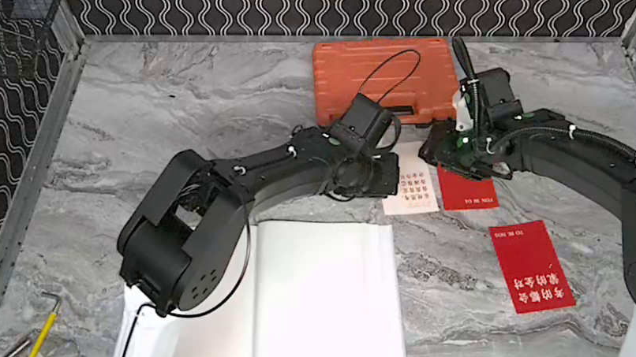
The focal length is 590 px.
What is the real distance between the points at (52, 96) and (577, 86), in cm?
105.1
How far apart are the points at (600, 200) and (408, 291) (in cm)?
39.0
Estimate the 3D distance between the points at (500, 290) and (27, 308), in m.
0.72
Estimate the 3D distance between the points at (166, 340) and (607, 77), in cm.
98.0
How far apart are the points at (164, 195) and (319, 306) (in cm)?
40.1
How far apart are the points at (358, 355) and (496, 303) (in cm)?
22.7
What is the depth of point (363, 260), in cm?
92.0
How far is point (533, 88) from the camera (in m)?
1.17
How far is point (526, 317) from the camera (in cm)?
88.0
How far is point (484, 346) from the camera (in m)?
0.85
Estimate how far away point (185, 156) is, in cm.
57.7
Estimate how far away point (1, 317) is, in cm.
88.2
